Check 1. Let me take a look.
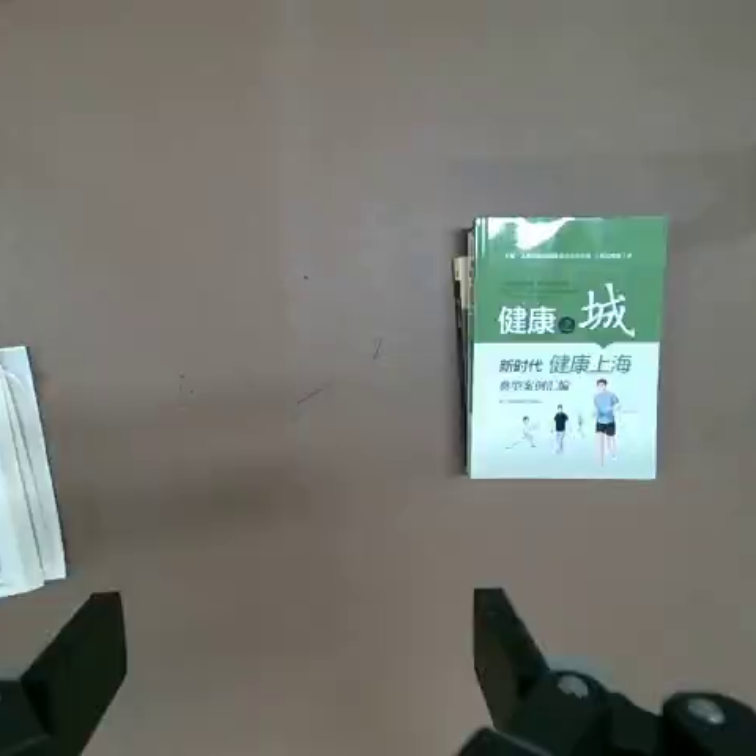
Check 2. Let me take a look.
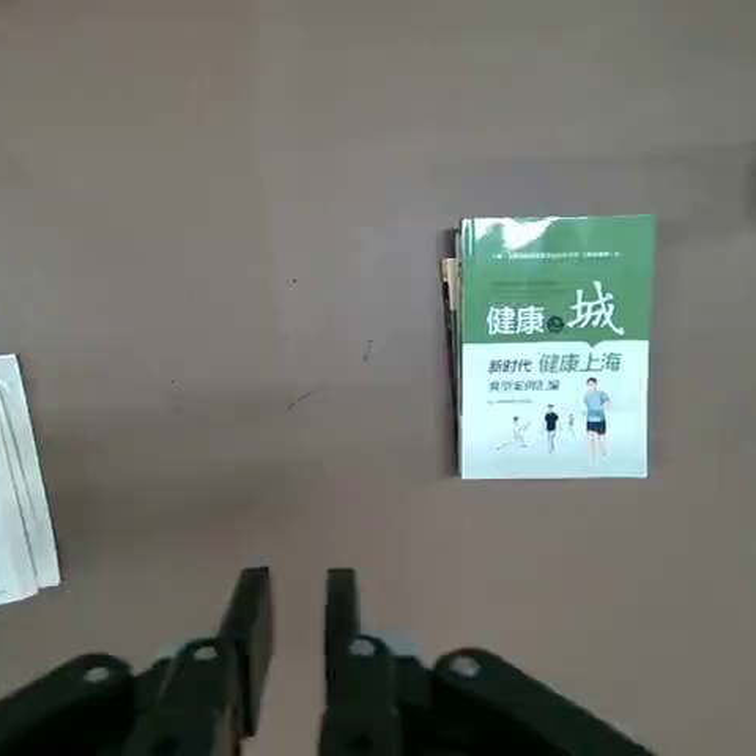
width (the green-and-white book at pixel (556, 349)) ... 176 mm
